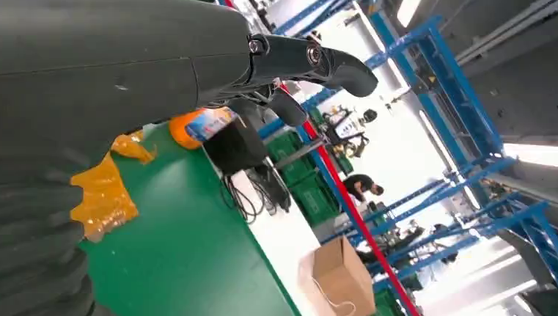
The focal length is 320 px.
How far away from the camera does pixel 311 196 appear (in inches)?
93.72

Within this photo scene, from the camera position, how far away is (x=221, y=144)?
2.640 ft

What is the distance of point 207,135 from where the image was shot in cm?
71.4

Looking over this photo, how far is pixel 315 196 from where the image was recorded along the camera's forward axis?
7.815 ft
